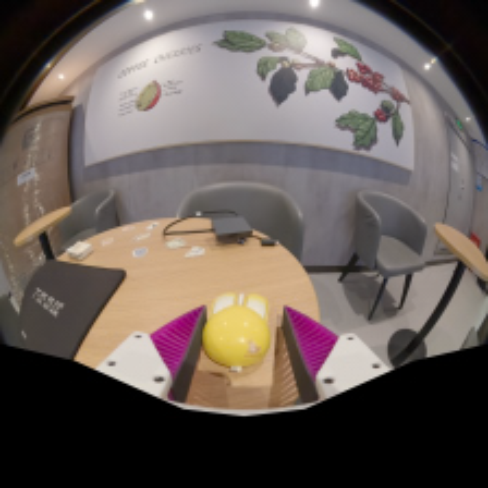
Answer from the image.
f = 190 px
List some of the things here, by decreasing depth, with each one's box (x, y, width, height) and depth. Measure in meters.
- gray chair: [340, 192, 87, 128], 1.241 m
- gray chair: [176, 181, 129, 78], 1.083 m
- small white sticker: [166, 237, 19, 11], 0.371 m
- small white sticker: [185, 246, 20, 11], 0.340 m
- small wooden table: [59, 218, 261, 172], 0.267 m

